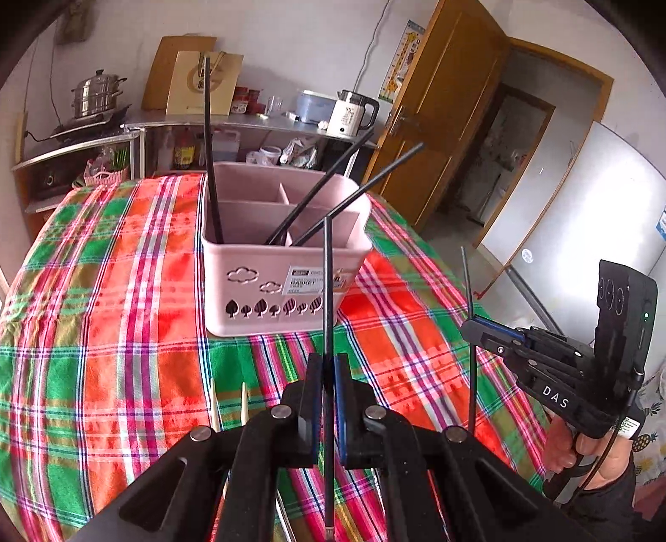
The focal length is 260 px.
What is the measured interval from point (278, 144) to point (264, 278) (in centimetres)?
146.3

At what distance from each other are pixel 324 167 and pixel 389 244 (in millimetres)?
1253

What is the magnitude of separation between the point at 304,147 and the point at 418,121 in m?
0.665

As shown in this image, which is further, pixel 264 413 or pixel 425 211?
pixel 425 211

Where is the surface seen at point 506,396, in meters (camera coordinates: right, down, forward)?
(0.256, 0.175, 0.284)

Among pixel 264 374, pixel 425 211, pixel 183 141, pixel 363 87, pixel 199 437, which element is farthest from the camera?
pixel 425 211

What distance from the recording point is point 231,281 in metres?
0.202

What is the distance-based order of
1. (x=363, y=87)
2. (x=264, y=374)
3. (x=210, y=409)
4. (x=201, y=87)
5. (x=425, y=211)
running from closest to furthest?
(x=210, y=409) < (x=264, y=374) < (x=201, y=87) < (x=363, y=87) < (x=425, y=211)

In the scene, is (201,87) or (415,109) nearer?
(201,87)

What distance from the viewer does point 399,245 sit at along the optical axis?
19.46 inches

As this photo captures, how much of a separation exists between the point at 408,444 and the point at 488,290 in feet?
3.800

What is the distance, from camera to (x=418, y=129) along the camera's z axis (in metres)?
1.262

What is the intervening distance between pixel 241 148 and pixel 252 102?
288 millimetres

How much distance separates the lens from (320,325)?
0.920ft

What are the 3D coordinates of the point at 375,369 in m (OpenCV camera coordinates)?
(0.047, 0.106, 0.265)

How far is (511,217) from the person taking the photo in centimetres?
230.2

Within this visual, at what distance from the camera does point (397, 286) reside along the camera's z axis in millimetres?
385

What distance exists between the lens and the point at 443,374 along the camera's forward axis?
0.285 metres

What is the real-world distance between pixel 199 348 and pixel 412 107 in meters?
1.428

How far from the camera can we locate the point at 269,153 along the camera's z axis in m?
1.340

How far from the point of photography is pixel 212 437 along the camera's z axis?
0.061 m

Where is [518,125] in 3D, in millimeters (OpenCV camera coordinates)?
(2389, -1959, 2333)
